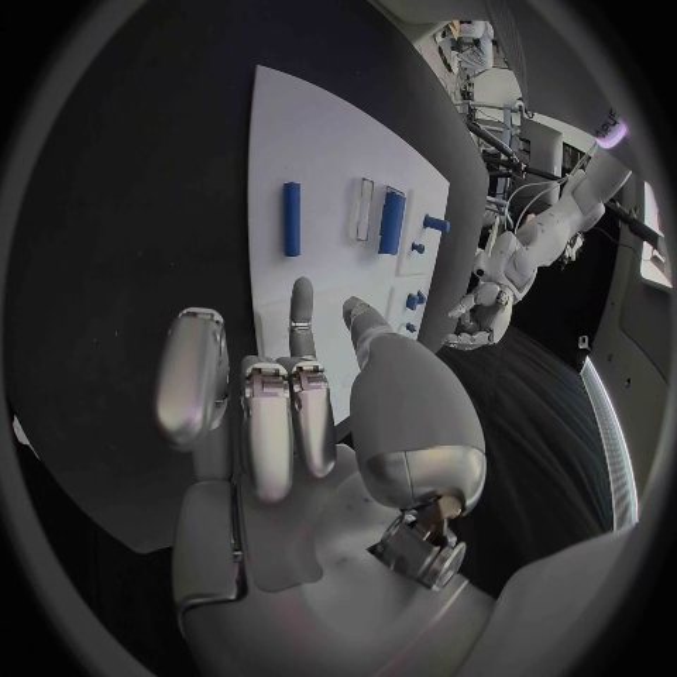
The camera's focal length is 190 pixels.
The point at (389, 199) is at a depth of 19 cm.
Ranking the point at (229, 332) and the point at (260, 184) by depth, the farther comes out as the point at (229, 332).
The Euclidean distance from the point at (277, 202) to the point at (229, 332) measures 10 cm.
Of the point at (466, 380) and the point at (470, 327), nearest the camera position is the point at (470, 327).
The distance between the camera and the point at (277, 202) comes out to 14 cm.
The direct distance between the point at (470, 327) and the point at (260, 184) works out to 46 cm.
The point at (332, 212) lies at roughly 18 cm from the camera.
